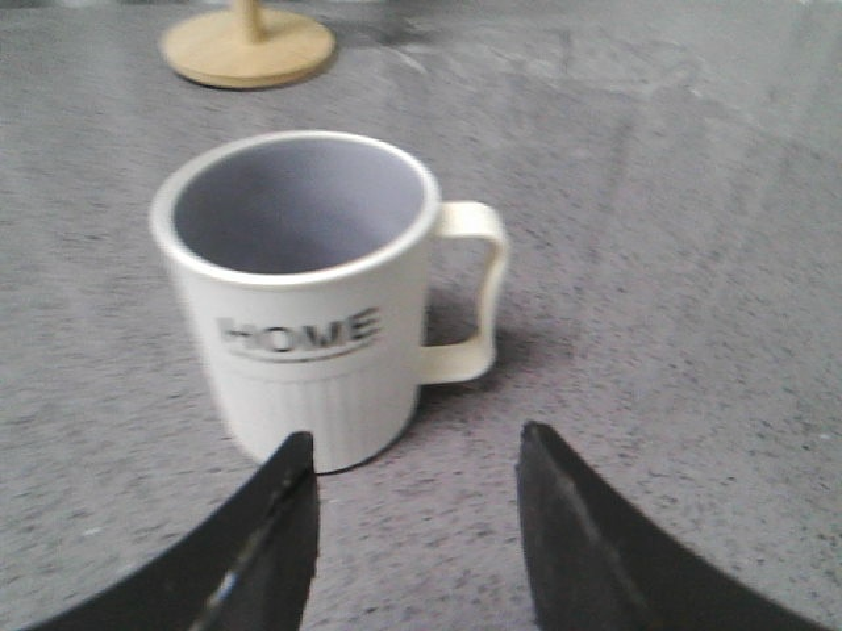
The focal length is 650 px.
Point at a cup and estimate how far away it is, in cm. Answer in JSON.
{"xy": [294, 235], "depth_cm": 24.7}
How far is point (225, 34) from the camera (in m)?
0.506
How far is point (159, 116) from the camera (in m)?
0.434
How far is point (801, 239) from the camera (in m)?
0.342
